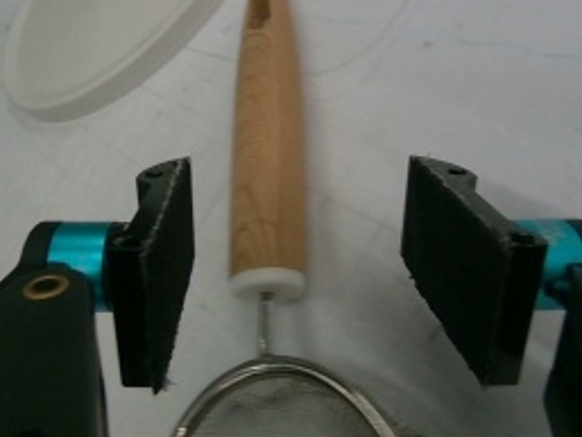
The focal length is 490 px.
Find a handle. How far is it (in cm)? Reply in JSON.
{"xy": [268, 241], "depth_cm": 13.3}
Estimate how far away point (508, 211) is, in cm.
11.4
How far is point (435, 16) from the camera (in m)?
0.151
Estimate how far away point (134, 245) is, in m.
0.074
